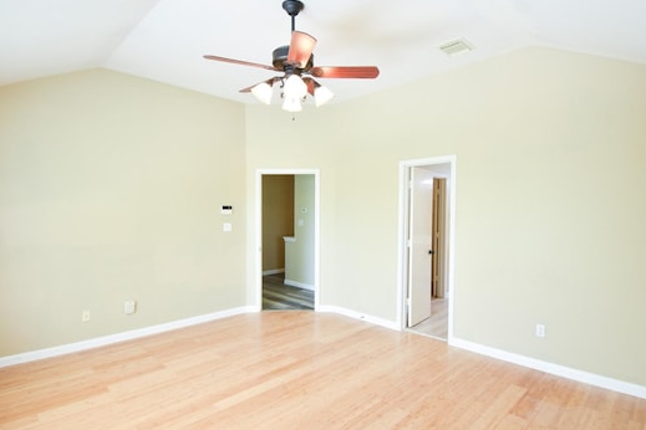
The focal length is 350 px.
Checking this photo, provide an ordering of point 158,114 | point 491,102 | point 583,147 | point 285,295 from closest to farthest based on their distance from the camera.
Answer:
point 583,147 < point 491,102 < point 158,114 < point 285,295

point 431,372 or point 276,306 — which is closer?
point 431,372

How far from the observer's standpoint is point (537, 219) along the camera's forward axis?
329cm

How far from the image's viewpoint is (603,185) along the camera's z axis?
2.93m

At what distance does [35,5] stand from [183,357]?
10.2ft

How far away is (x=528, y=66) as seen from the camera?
333 cm

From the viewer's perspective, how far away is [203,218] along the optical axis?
4.75 metres

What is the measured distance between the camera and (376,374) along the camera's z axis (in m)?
3.22

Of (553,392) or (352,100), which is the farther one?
(352,100)

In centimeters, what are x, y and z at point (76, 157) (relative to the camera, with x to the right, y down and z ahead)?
(-259, -60, 375)

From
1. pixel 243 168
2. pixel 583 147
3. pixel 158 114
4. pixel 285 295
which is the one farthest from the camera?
pixel 285 295

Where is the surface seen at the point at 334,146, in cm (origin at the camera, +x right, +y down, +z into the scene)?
(17, -100, 510)

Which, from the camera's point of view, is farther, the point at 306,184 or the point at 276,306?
the point at 306,184

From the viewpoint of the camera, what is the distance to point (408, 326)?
177 inches

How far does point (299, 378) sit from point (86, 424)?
1609mm

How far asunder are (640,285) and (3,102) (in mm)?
5830

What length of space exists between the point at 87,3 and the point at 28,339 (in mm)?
3195

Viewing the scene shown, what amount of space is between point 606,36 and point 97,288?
5.18 m

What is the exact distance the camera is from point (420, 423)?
2.47 m

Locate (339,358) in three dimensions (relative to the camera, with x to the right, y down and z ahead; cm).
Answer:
(17, 149, 358)

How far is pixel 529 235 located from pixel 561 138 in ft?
3.05

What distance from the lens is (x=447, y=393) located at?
288cm

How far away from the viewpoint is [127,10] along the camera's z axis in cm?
259
